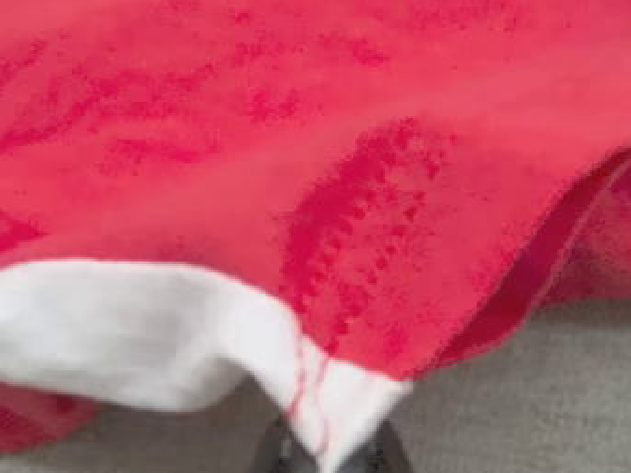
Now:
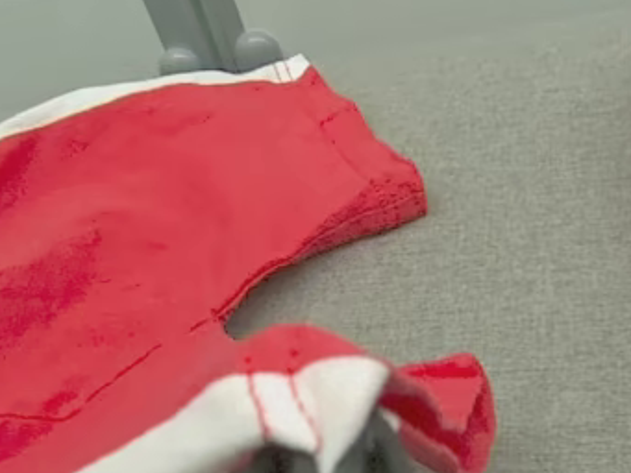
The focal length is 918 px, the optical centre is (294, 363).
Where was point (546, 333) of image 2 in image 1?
out of view
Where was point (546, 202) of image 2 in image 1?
out of view
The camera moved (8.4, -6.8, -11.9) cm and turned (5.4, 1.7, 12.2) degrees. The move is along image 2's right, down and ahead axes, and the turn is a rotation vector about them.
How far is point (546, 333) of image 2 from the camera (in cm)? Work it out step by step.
Match in image 1: out of view, so can't triangulate
Estimated depth ≈ 28.4 cm
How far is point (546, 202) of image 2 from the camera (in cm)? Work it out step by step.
Match in image 1: out of view, so can't triangulate
Estimated depth ≈ 32.6 cm
